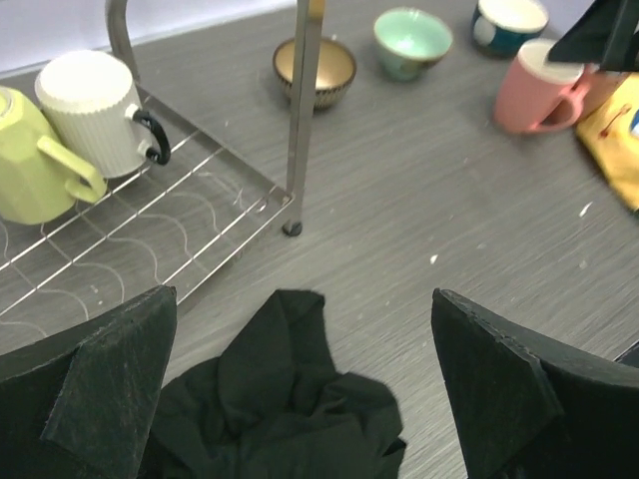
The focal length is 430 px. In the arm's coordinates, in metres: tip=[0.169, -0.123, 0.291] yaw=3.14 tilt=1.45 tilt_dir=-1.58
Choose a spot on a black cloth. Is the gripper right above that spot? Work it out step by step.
Black cloth: at (276, 400)
Spot straight below the gripper: (284, 413)
Offset right in the picture ~ -0.006 m
Offset up in the picture ~ 0.016 m
Picture right, in the arm's axes = (cos(yaw), sin(yaw)) = (cos(3.14), sin(3.14)) = (-1.000, 0.002)
Picture up, in the arm's axes = (-sin(yaw), cos(yaw)) = (-0.002, -1.000)
Move = offset right * picture right + offset up * picture up = -0.006 * (-1.000, 0.002) + 0.016 * (-0.002, -1.000) = (0.006, -0.016) m
Goal = tip + move = (0.169, -0.123) + (0.006, -0.016) = (0.175, -0.139) m
Distance to move = sqrt(0.006**2 + (-0.016)**2) = 0.017 m
Lined up (within 0.02 m)? 0.017 < 0.02, so yes
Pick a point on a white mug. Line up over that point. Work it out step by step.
White mug: at (92, 100)
Spot straight below the gripper: (284, 413)
Offset right in the picture ~ -0.184 m
Offset up in the picture ~ 0.252 m
Picture right, in the arm's axes = (cos(yaw), sin(yaw)) = (cos(3.14), sin(3.14)) = (-1.000, 0.002)
Picture up, in the arm's axes = (-sin(yaw), cos(yaw)) = (-0.002, -1.000)
Move = offset right * picture right + offset up * picture up = -0.184 * (-1.000, 0.002) + 0.252 * (-0.002, -1.000) = (0.183, -0.252) m
Goal = tip + move = (0.169, -0.123) + (0.183, -0.252) = (0.352, -0.375) m
Distance to move = sqrt(0.183**2 + (-0.252)**2) = 0.311 m
Lined up to begin with (within 0.02 m)? 0.311 >= 0.02, so no
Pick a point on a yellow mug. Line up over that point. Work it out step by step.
Yellow mug: at (7, 150)
Spot straight below the gripper: (284, 413)
Offset right in the picture ~ -0.235 m
Offset up in the picture ~ 0.188 m
Picture right, in the arm's axes = (cos(yaw), sin(yaw)) = (cos(3.14), sin(3.14)) = (-1.000, 0.002)
Picture up, in the arm's axes = (-sin(yaw), cos(yaw)) = (-0.002, -1.000)
Move = offset right * picture right + offset up * picture up = -0.235 * (-1.000, 0.002) + 0.188 * (-0.002, -1.000) = (0.235, -0.188) m
Goal = tip + move = (0.169, -0.123) + (0.235, -0.188) = (0.404, -0.311) m
Distance to move = sqrt(0.235**2 + (-0.188)**2) = 0.301 m
Lined up to begin with (within 0.02 m)? 0.301 >= 0.02, so no
